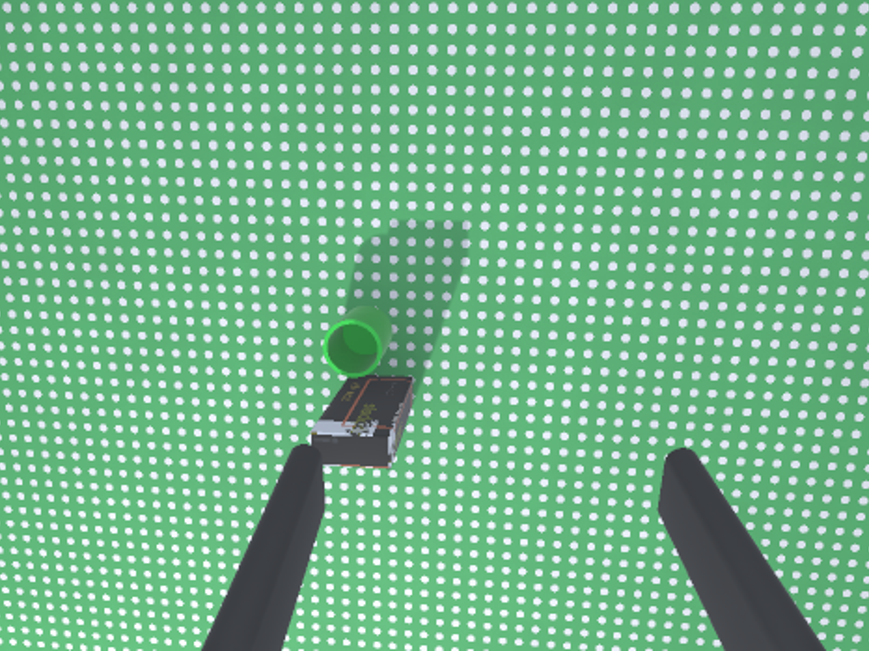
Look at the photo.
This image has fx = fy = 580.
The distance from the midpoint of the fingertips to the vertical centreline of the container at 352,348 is 7.4 cm.
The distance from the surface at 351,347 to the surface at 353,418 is 6.4 cm.
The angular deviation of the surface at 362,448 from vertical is 90°.
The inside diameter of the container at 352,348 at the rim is 2.7 cm.
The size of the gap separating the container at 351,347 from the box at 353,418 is 1.1 cm.
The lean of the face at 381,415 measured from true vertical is 0°.
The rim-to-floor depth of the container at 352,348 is 3.2 cm.
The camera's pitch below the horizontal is 75°.
